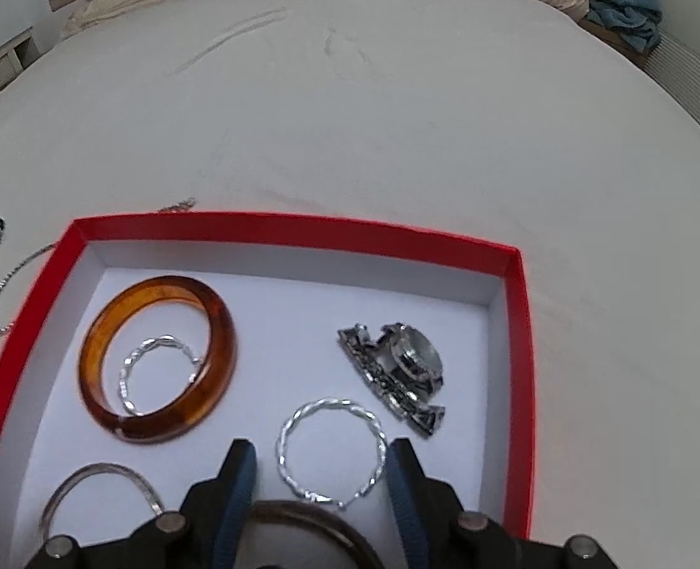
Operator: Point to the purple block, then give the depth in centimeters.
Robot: I can't answer that: there isn't a purple block in the photo.
Operator: Where in the image do you see the red box, and how far from the camera (in centimeters)?
Robot: (514, 327), 12.5 centimeters
Operator: watch visible? Yes or no?
Robot: Yes
